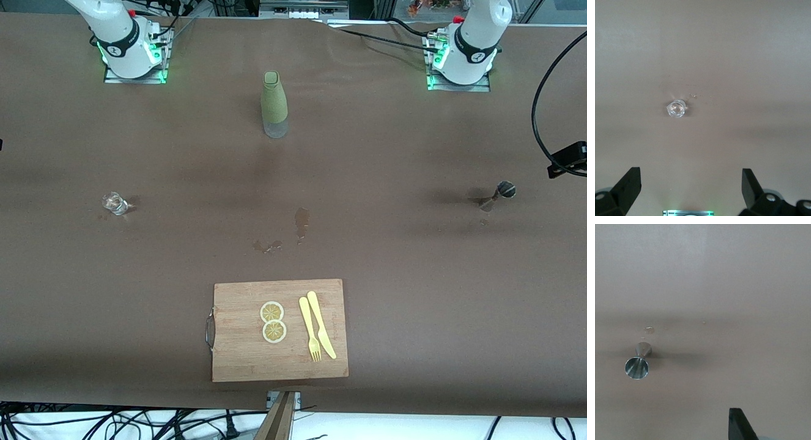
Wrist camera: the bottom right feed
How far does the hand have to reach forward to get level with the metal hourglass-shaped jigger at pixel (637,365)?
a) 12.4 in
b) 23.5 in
a)
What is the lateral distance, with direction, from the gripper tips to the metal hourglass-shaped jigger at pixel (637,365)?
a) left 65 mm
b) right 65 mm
a)
